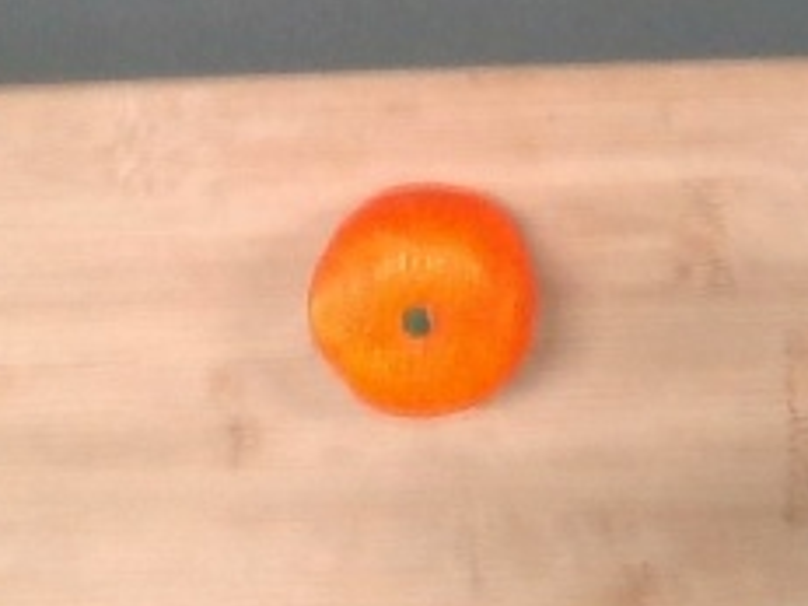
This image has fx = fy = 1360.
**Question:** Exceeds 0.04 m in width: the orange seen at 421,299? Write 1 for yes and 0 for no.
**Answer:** 1

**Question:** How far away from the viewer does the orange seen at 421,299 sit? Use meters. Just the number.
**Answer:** 0.382

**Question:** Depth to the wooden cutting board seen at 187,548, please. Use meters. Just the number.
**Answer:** 0.467

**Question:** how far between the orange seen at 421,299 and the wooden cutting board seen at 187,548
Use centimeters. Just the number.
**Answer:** 15.0

